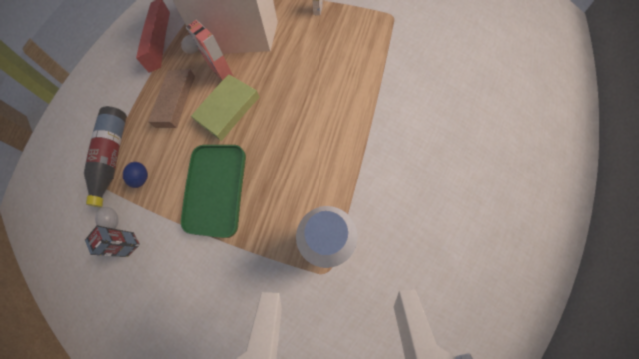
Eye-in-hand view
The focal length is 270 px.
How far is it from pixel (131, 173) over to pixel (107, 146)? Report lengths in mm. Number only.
80
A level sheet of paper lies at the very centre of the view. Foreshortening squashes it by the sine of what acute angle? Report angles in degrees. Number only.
74
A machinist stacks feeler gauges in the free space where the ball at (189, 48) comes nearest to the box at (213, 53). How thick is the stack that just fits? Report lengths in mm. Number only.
44
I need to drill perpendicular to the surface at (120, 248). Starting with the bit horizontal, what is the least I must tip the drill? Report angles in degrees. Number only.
0
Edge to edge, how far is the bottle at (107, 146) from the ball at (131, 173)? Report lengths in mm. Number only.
32
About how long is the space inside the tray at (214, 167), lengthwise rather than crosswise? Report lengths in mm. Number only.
123
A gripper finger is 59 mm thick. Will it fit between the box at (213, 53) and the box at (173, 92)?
No.
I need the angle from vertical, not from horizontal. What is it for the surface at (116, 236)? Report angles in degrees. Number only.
0
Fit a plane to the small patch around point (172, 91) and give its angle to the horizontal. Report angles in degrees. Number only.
0
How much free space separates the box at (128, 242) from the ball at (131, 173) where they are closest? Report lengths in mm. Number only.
64
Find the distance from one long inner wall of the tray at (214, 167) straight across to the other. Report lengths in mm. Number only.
78
